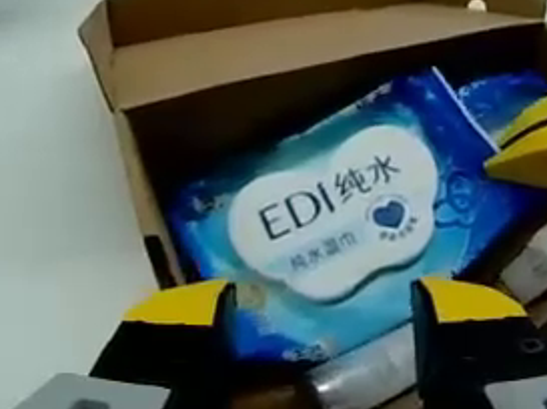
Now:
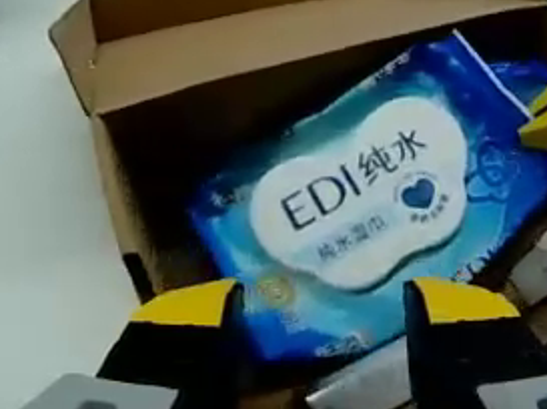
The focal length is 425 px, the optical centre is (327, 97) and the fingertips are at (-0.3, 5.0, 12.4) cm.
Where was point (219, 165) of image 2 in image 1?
[204, 173]
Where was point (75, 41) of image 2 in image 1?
[98, 41]
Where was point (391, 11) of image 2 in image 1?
[393, 25]
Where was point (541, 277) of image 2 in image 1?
[532, 276]
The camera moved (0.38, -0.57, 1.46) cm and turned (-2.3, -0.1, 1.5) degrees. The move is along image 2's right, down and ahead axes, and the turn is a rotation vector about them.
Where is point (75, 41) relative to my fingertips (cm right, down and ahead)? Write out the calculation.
In image 1: (98, 41)
Lens distortion: too large to triangulate
Depth ≈ 18.0 cm
Right of the camera ≈ -12.3 cm
Down from the camera ≈ -2.7 cm
Offset = (right, down, depth) − fingertips = (-12.3, -2.7, 18.0) − (-0.3, 5.0, 12.4) = (-12.0, -7.7, 5.6) cm
Between the fingers? no
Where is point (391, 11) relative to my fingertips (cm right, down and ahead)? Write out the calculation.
In image 1: (393, 25)
Lens distortion: small
Corrected for the turn = (393, 25) rotated by (2.3, 0.1, -1.5) degrees = (392, 6)
Shift in y = 6 − 11 = -5 px, too small to triangulate
Depth ≈ 27.7 cm
Right of the camera ≈ 4.3 cm
Down from the camera ≈ -5.7 cm
Offset = (right, down, depth) − fingertips = (4.3, -5.7, 27.7) − (-0.3, 5.0, 12.4) = (4.6, -10.7, 15.3) cm
Between the fingers? no
